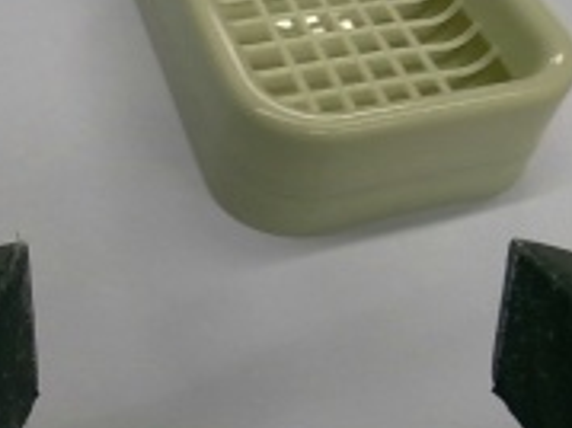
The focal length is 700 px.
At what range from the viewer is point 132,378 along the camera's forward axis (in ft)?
0.445

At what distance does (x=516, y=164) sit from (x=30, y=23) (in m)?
0.136

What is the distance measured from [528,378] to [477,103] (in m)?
0.072

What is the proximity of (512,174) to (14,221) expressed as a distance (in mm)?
119

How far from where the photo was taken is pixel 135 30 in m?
0.199

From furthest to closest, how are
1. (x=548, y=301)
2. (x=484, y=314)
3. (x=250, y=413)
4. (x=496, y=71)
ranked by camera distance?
(x=496, y=71) → (x=484, y=314) → (x=250, y=413) → (x=548, y=301)

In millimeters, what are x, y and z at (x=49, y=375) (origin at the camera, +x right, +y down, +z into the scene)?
(-47, 32, 133)

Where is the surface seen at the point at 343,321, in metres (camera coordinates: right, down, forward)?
(0.012, 0.023, 0.152)

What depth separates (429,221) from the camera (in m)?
0.172

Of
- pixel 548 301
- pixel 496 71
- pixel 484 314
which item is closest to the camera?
pixel 548 301

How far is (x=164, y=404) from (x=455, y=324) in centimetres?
6.6

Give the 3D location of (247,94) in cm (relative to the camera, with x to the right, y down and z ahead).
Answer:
(-0.8, -2.5, 14.5)

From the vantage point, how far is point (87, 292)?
146mm

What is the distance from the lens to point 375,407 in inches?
5.55

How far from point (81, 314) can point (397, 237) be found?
75 mm

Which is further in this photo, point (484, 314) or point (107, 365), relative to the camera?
point (484, 314)

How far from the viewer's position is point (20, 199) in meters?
0.157

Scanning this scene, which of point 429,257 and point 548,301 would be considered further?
point 429,257

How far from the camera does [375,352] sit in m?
0.149

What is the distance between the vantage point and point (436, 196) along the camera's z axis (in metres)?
0.170

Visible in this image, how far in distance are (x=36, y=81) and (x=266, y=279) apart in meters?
0.084

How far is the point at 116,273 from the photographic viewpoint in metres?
0.150

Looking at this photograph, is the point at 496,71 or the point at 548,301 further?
the point at 496,71
